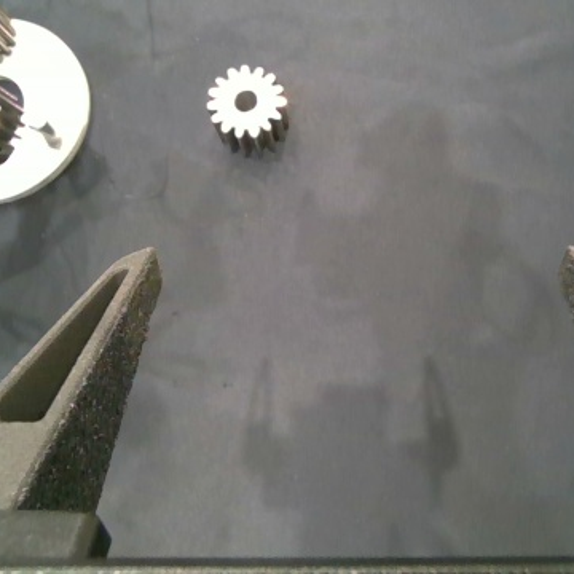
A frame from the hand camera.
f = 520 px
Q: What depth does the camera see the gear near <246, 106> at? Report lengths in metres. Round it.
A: 0.34
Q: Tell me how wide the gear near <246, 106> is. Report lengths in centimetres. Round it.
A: 5
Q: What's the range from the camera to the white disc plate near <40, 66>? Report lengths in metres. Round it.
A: 0.37
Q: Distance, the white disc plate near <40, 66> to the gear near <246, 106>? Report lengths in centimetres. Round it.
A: 16
